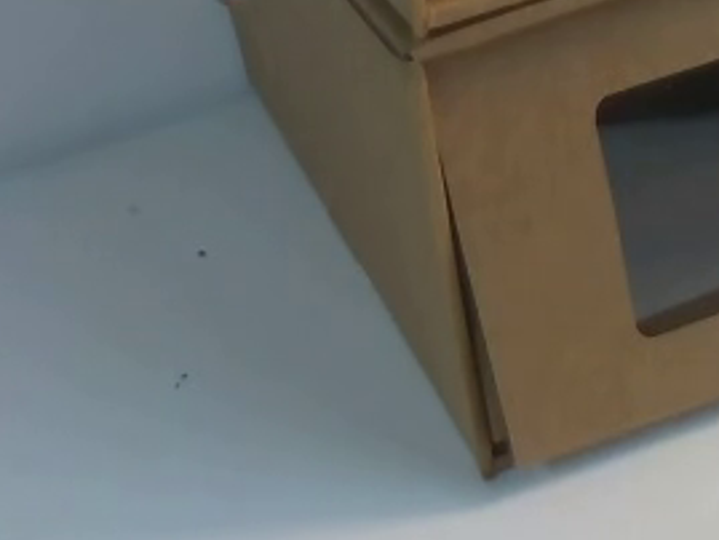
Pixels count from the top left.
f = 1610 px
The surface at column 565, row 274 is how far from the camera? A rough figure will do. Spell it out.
Forty-five centimetres
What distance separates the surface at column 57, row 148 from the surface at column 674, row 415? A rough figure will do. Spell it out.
Thirty-six centimetres
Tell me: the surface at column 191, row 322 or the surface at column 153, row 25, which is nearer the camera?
The surface at column 191, row 322
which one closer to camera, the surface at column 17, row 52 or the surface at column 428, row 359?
The surface at column 428, row 359
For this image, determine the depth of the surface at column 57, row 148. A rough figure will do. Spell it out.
Seventy-four centimetres
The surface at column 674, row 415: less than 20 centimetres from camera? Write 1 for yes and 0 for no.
0
